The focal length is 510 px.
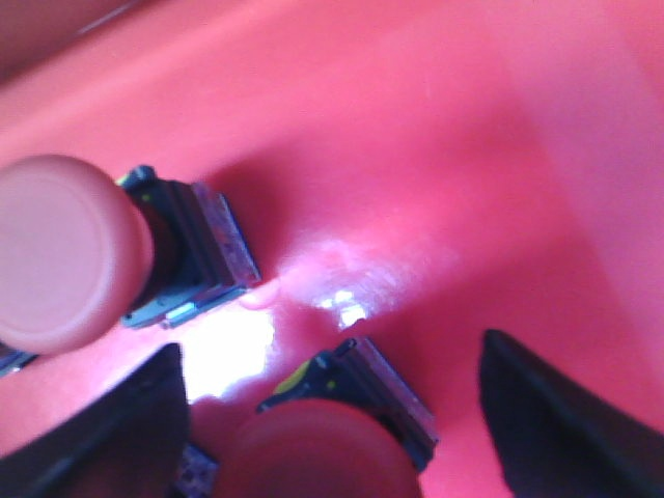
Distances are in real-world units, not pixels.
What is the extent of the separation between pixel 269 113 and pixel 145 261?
83 millimetres

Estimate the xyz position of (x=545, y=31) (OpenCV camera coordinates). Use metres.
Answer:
(0.065, -0.061, 0.154)

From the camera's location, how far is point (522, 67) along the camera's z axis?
0.507ft

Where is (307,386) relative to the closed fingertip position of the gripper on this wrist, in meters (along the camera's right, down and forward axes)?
(-0.008, 0.005, 0.010)

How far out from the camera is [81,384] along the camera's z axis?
171 mm

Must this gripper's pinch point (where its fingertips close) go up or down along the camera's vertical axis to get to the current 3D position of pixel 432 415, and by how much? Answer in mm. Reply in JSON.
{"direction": "down", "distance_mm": 20}

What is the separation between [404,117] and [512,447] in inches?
3.89

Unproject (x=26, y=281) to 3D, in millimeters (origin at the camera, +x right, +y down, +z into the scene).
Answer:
(-54, 8, 93)

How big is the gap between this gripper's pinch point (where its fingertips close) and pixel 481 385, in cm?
3.1

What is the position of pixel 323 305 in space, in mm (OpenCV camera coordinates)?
(-2, 21, 159)

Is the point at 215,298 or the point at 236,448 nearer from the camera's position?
the point at 236,448

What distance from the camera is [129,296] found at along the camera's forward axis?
95mm

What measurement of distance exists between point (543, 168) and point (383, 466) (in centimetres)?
10.5

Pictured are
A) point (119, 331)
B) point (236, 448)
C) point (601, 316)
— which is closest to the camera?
point (236, 448)

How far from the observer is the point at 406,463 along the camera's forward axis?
86 mm

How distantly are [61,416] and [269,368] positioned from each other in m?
0.07

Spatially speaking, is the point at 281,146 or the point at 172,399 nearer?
the point at 172,399

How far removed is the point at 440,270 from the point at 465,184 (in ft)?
0.09

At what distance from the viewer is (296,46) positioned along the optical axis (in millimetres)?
166

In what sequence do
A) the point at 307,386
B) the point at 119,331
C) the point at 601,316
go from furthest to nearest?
the point at 119,331
the point at 601,316
the point at 307,386

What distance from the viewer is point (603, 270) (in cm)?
14.7

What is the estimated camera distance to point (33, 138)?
17.9cm

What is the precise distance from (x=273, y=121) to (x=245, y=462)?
111 millimetres

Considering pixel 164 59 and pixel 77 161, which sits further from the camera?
pixel 164 59

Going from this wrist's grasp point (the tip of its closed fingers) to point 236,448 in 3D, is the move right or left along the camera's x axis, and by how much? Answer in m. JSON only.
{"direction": "left", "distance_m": 0.018}

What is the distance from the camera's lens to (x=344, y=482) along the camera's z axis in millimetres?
81

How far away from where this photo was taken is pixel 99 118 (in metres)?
0.18
